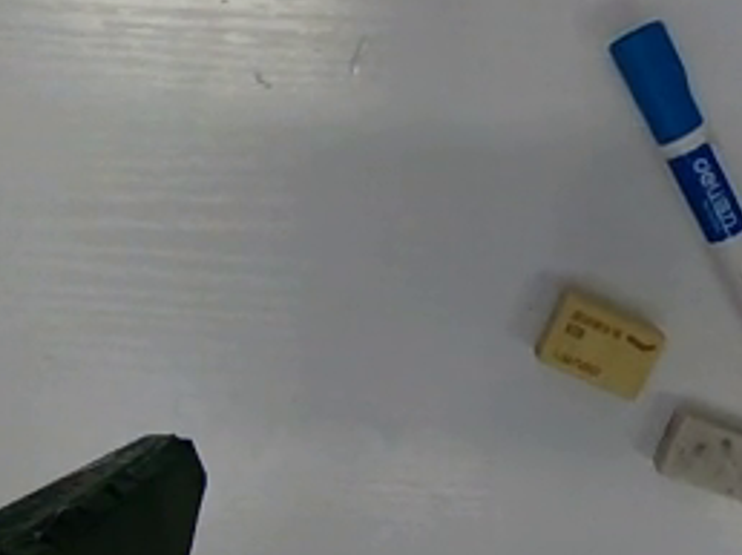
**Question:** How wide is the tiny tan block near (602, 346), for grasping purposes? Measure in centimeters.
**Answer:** 2.3 cm

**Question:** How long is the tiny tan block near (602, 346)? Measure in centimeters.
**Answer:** 3.2 cm

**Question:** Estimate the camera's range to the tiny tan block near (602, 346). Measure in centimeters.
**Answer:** 32.9 cm

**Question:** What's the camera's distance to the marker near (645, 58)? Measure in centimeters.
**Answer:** 30.8 cm

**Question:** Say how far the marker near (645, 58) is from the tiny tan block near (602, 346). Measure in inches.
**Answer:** 3.2 in

